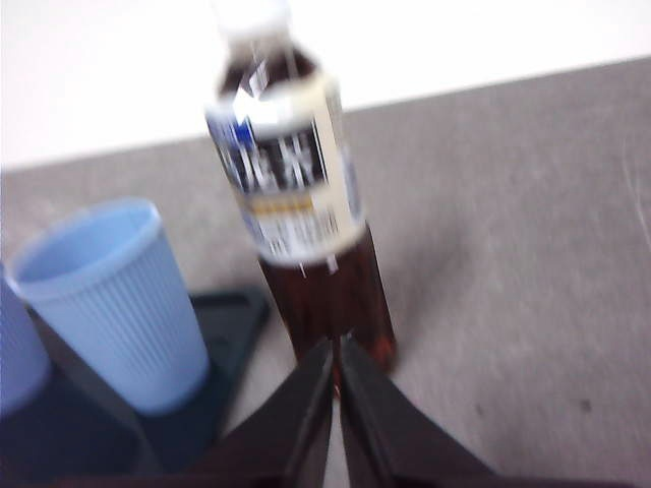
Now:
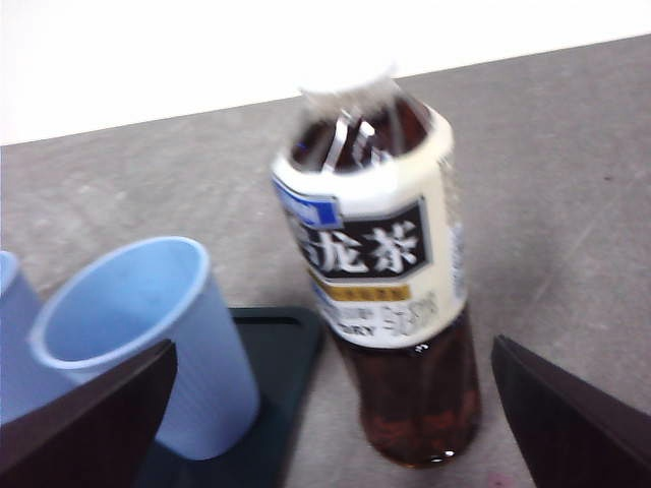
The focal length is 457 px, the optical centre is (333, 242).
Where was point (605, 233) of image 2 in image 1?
[506, 219]
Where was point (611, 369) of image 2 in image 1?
[503, 315]
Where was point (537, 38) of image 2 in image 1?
[462, 76]
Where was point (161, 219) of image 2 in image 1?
hidden
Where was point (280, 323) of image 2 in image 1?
[227, 301]
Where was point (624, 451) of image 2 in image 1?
on the gripper
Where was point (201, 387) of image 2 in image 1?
[151, 328]
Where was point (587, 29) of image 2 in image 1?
[504, 69]
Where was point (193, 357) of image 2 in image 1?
[144, 296]
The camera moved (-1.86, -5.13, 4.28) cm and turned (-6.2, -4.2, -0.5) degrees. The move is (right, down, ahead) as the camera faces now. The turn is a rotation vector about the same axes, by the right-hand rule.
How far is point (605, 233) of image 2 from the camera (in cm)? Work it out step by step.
Same point in image 1: (506, 219)
Lens distortion: small
Without the rotation = (506, 219) rotated by (6.2, 4.2, 0.5) degrees = (548, 169)
Parallax in y = 169 - 233 = -64 px
Pixels from centre = 169 - 242 = -73 px
Depth = (focal length · move down - pixels from centre · move ahead) / parallax = (457 · (-5.13) - (-73) · 4.28) / (-64) = (-2344.41 - (-312.44)) / (-64) = -2031.97 / (-64) = 31.7 cm
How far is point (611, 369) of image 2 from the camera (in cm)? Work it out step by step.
Same point in image 1: (503, 315)
Lens distortion: small
Without the rotation = (503, 315) rotated by (6.2, 4.2, 0.5) degrees = (540, 268)
Parallax in y = 268 - 369 = -101 px
Pixels from centre = 268 - 242 = 26 px
Depth = (focal length · move down - pixels from centre · move ahead) / parallax = (457 · (-5.13) - 26 · 4.28) / (-101) = (-2344.41 - 111.28) / (-101) = -2455.69 / (-101) = 24.3 cm
